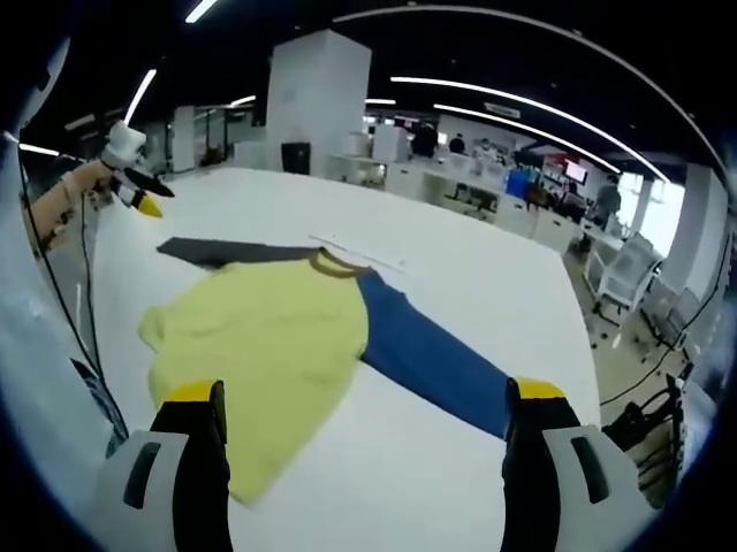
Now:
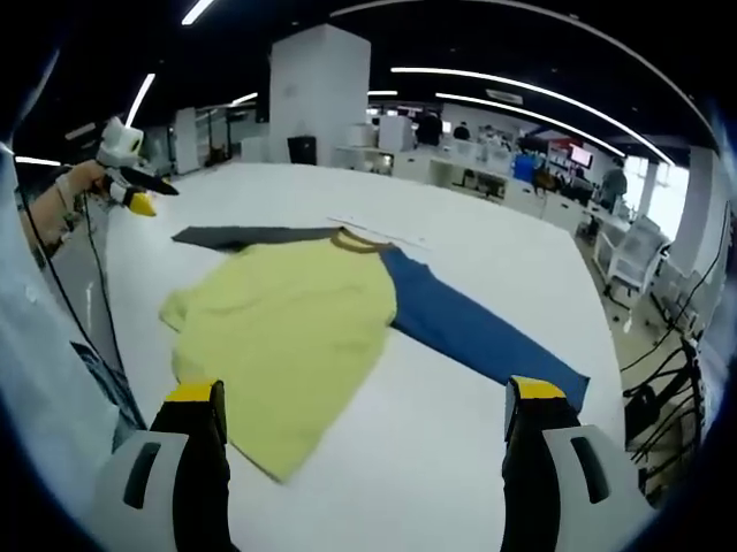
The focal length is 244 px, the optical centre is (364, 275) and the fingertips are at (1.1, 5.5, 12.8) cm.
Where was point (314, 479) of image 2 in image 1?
[278, 504]
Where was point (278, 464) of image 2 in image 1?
[244, 488]
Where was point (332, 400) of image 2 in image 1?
[297, 432]
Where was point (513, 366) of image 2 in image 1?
[485, 405]
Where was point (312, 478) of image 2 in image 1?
[277, 503]
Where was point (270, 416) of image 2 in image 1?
[238, 443]
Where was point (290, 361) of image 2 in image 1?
[259, 390]
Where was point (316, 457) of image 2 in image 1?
[281, 483]
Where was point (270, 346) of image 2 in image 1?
[240, 373]
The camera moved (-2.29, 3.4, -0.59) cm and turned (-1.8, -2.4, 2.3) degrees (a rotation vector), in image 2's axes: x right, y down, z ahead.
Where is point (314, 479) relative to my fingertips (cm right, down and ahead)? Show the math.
Match in image 1: (278, 504)
Lens distortion: too large to triangulate
Depth by eye ≈ 15.5 cm
Right of the camera ≈ -4.4 cm
Down from the camera ≈ 17.9 cm
Offset = (right, down, depth) − fingertips = (-4.4, 17.9, 15.5) − (1.1, 5.5, 12.8) = (-5.5, 12.4, 2.7) cm
Between the fingers? no
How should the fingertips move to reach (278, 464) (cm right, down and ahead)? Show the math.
Match in image 1: (244, 488)
Lens distortion: too large to triangulate
Depth by eye ≈ 16.0 cm
Right of the camera ≈ -7.7 cm
Down from the camera ≈ 16.9 cm
Offset = (right, down, depth) − fingertips = (-7.7, 16.9, 16.0) − (1.1, 5.5, 12.8) = (-8.8, 11.4, 3.2) cm
Between the fingers? no
